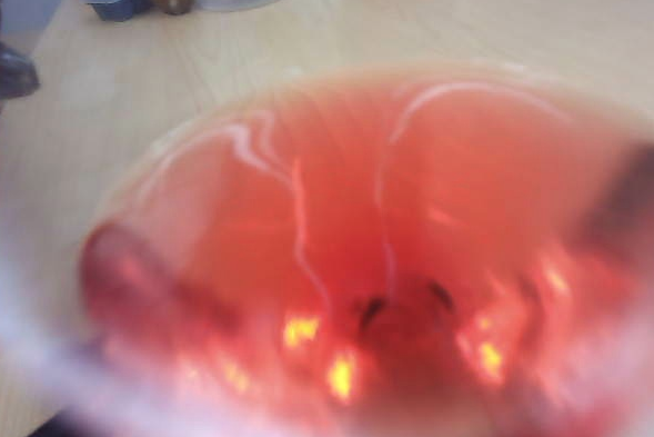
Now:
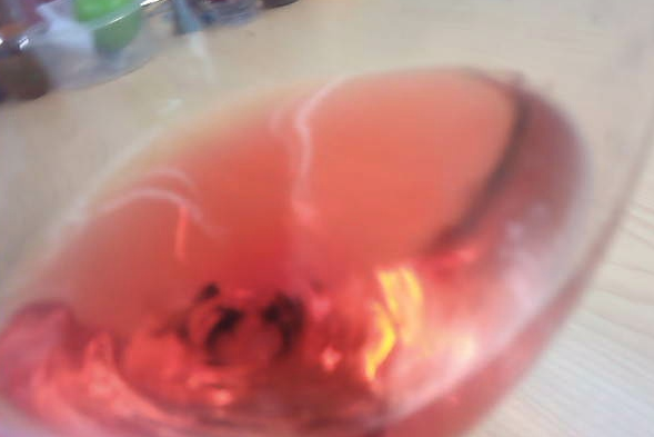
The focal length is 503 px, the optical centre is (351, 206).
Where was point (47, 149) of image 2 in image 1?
[190, 63]
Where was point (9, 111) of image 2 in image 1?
[154, 22]
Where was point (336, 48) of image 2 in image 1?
[482, 7]
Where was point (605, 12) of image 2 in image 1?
out of view
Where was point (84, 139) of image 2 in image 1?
[225, 60]
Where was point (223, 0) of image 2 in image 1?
out of view
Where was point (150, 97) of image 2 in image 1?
[287, 29]
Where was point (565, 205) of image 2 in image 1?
out of view
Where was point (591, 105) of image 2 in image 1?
out of view
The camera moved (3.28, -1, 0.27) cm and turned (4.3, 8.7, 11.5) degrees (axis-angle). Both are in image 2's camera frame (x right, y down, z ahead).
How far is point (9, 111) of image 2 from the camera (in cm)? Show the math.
Match in image 1: (154, 22)
Lens distortion: small
Without the rotation = (154, 22) rotated by (-4.3, -8.7, -11.5) degrees = (34, 104)
Shift in x = 34 - 9 = 25 px
Pixels from centre = 34 - 351 = -317 px
Depth = (focal length × move right - pixels from centre × move ahead) / shift = (503 × 3.28 - (-317) × 0.27) / 25 = (1649.84 - (-85.59)) / 25 = 1735.43 / 25 = 69.4 cm
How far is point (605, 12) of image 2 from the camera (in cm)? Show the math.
Match in image 1: out of view, so can't triangulate
Estimated depth ≈ 48.1 cm
